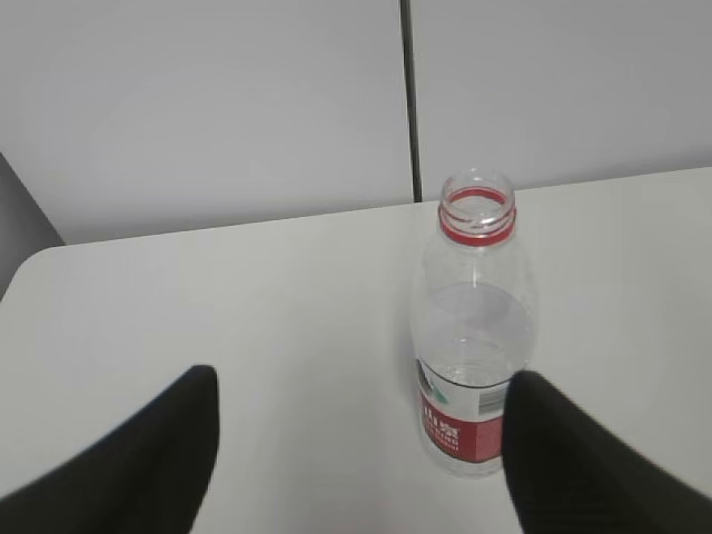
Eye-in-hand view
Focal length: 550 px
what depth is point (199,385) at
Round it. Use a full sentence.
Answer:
The distance between the camera and point (199,385) comes out to 11 cm.
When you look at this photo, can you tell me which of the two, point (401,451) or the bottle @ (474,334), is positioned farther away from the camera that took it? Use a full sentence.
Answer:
Of point (401,451) and the bottle @ (474,334), the camera is farther from point (401,451).
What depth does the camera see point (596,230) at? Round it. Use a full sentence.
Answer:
Point (596,230) lies at roughly 49 cm from the camera.
